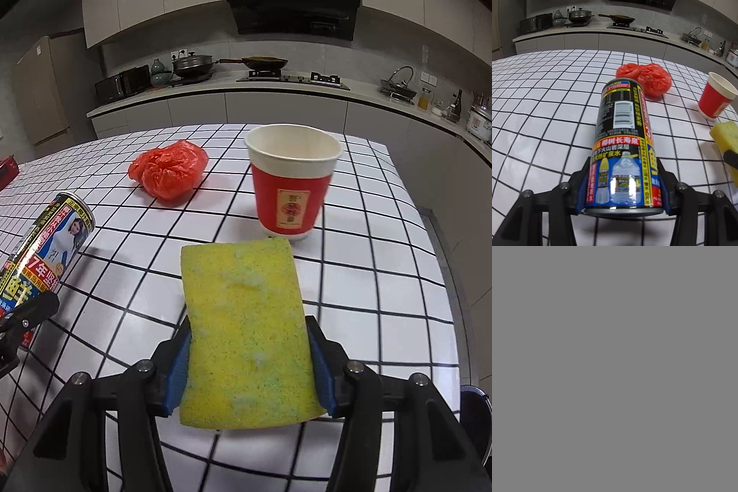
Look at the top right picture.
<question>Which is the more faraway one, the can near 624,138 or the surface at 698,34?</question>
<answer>surface at 698,34</answer>
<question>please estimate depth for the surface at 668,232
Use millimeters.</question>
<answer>94</answer>
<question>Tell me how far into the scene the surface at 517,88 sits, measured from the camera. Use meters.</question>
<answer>0.241</answer>
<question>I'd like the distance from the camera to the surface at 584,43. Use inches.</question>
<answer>51.9</answer>
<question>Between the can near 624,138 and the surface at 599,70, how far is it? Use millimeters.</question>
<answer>266</answer>
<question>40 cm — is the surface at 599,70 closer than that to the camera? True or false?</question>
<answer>True</answer>
